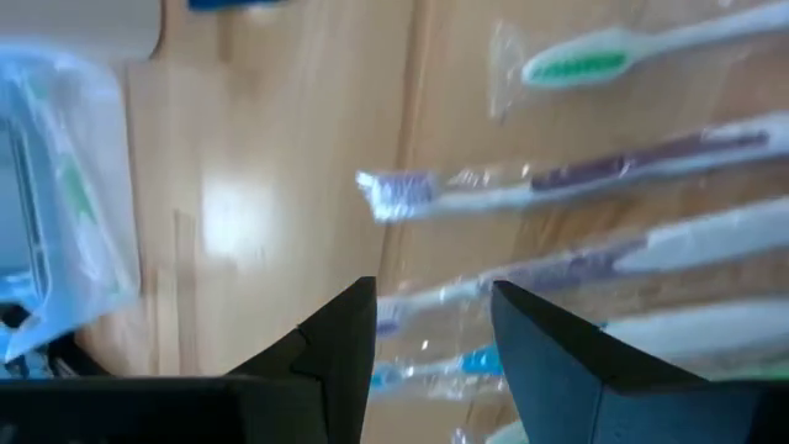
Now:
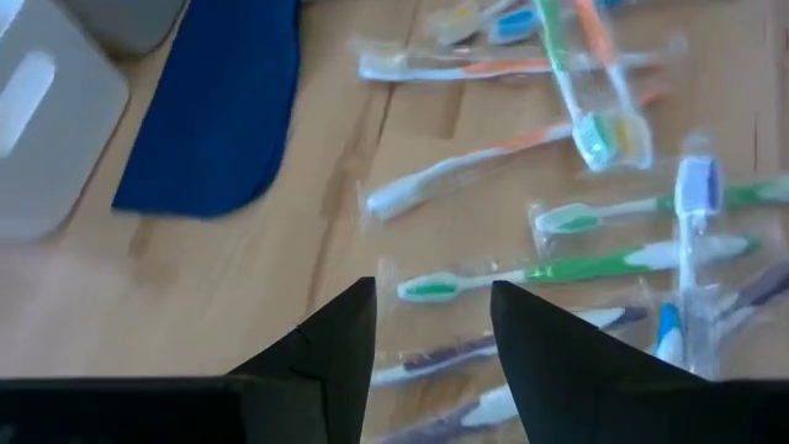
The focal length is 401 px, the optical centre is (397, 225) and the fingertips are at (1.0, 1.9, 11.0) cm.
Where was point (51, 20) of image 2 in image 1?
out of view
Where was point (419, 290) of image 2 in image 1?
[558, 70]
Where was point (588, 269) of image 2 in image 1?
out of view
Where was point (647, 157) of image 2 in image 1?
out of view
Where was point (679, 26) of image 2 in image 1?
out of view
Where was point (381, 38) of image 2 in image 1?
out of view
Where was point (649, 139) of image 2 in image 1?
out of view
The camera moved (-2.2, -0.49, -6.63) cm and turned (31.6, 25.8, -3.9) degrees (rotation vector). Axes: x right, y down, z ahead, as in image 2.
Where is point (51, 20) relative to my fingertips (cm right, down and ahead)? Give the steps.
Same point in image 1: out of view, so can't triangulate
Depth by eye ≈ 21.0 cm
Right of the camera ≈ -18.4 cm
Down from the camera ≈ -10.9 cm
From the fingertips = (right, down, depth) − fingertips = (-18.4, -10.9, 21.0) − (1.0, 1.9, 11.0) = (-19.4, -12.8, 10.0) cm
Between the fingers? no
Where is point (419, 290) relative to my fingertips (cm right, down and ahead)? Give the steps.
Same point in image 1: (558, 70)
Lens distortion: small
With the camera's turn undone = (558, 70) rotated by (-31.6, -25.8, 3.9) degrees = (364, 309)
Parallax in x = 364 − 419 = -55 px
Pixels from centre = 364 − 397 = -33 px
Depth = (focal length × move right − pixels from centre × move ahead) ÷ parallax = (401 × (-2.2) − (-33) × (-6.63)) ÷ (-55) = (-882.2 − 218.79) ÷ (-55) = -1100.99 ÷ (-55) = 20.0 cm
Right of the camera = (x − centre x) × depth ÷ focal length = (419 − 397) × 20.0 ÷ 401 = 1.1 cm
Down from the camera = (y − centre y) × depth ÷ focal length = (290 − 225) × 20.0 ÷ 401 = 3.2 cm
From the fingertips = (right, down, depth) − fingertips = (1.1, 3.2, 20.0) − (1.0, 1.9, 11.0) = (0.1, 1.3, 9.0) cm
Between the fingers? no
